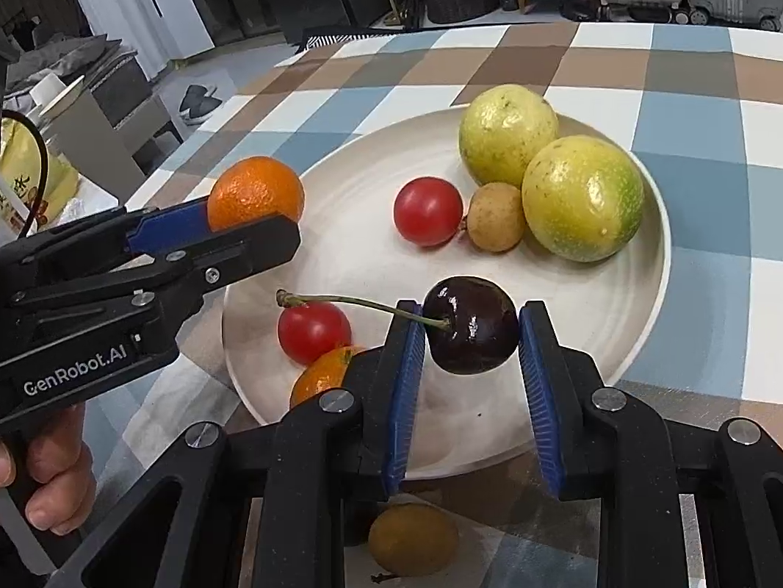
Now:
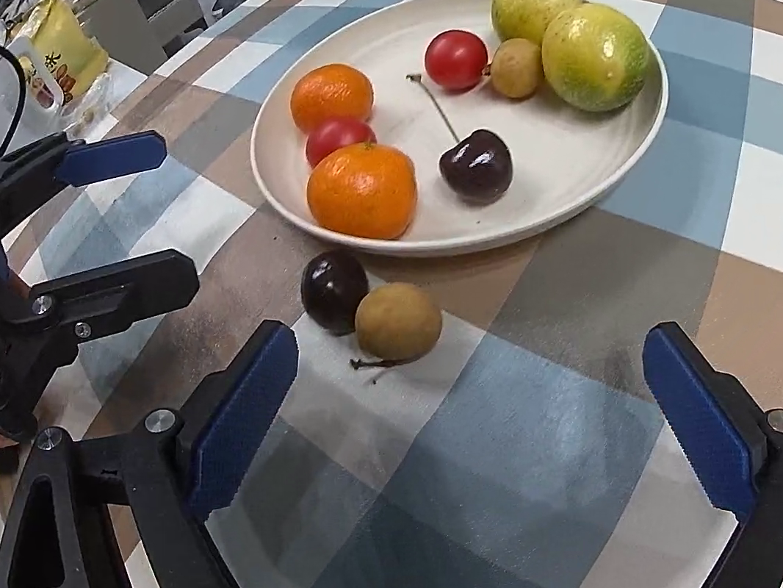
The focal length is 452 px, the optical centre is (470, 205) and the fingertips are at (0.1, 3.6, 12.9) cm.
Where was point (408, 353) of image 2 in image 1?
[428, 572]
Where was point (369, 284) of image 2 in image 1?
[376, 505]
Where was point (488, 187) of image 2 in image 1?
[482, 365]
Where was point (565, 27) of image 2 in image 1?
[547, 178]
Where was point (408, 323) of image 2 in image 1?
[423, 552]
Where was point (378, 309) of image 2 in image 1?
[390, 542]
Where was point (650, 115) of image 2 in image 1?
[652, 257]
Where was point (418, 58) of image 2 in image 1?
[386, 209]
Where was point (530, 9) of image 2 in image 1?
[503, 146]
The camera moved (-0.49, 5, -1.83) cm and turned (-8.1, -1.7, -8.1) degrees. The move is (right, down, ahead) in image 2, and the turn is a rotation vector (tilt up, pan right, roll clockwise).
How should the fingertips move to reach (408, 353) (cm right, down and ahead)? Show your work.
Match in image 1: (428, 572)
Lens distortion: too large to triangulate
Depth ~ 14.8 cm
Right of the camera ~ -2.1 cm
Down from the camera ~ 5.1 cm
Offset = (right, down, depth) - fingertips = (-2.1, 5.1, 14.8) - (0.1, 3.6, 12.9) = (-2.2, 1.5, 1.9) cm
Between the fingers? no
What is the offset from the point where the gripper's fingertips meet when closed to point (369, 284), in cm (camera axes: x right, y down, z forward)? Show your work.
Match in image 1: (376, 505)
Lens distortion: too large to triangulate
Depth ~ 16.9 cm
Right of the camera ~ -3.9 cm
Down from the camera ~ 3.1 cm
Offset = (right, down, depth) - fingertips = (-3.9, 3.1, 16.9) - (0.1, 3.6, 12.9) = (-4.0, -0.5, 4.0) cm
Between the fingers? no
